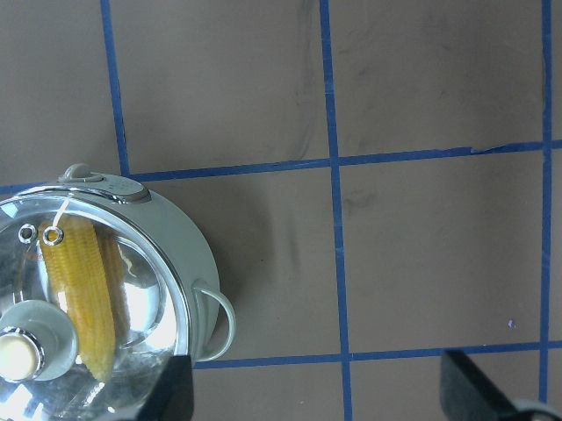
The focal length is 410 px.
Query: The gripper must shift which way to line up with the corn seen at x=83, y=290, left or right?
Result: left
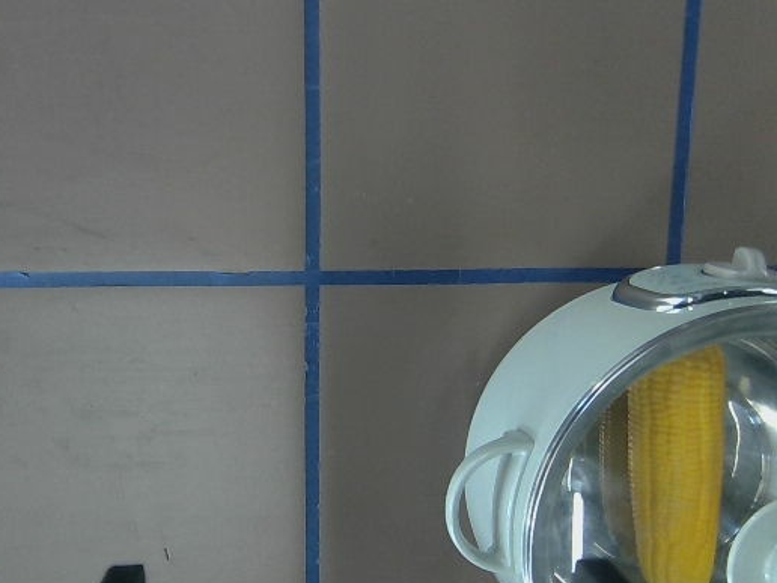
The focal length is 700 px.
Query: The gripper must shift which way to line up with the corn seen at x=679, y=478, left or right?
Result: right
